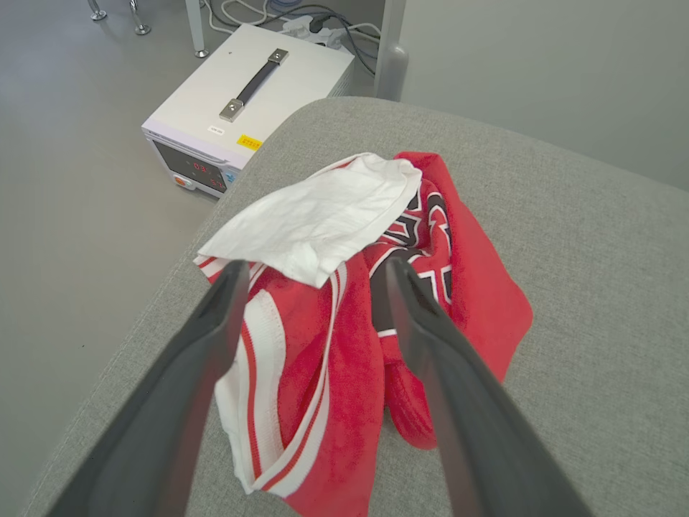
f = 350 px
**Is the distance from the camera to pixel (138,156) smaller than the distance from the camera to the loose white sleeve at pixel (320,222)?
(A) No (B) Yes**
A

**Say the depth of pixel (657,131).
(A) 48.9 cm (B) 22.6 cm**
A

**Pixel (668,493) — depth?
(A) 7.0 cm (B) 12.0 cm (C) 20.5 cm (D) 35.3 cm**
C

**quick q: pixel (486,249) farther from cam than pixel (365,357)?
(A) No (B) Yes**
B

